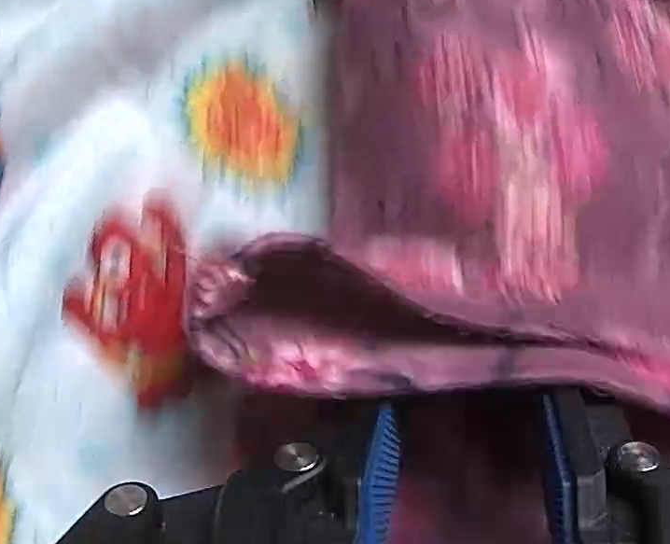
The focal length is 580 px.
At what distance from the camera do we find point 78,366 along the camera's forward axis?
14.6cm

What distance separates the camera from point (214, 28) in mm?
168

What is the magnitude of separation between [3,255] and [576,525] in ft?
0.52

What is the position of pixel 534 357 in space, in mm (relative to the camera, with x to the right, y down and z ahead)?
(36, 16, 100)

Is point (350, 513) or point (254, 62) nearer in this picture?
point (350, 513)

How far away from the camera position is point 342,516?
77mm

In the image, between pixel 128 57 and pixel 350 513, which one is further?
pixel 128 57

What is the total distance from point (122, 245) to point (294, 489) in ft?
0.32

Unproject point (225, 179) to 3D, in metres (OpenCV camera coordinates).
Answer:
(-0.032, -0.025, 0.160)

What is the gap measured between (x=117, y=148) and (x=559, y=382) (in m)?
0.13

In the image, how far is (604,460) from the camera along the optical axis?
0.07 meters

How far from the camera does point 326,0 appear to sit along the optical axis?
6.83 inches

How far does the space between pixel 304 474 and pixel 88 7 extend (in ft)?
0.54

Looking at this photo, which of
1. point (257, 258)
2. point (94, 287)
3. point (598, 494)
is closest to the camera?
point (598, 494)

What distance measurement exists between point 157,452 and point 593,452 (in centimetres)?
11.2

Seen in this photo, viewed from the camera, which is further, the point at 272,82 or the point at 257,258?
the point at 272,82

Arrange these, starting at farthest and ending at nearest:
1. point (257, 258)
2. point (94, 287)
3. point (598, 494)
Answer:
point (94, 287) → point (257, 258) → point (598, 494)

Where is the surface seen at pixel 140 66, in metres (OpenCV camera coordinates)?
(-0.063, -0.060, 0.163)

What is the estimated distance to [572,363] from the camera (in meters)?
0.10

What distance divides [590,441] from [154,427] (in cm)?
11.1

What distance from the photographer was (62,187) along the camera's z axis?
15.3 cm

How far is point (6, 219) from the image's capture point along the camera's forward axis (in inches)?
5.88

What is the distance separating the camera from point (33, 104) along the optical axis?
0.514ft
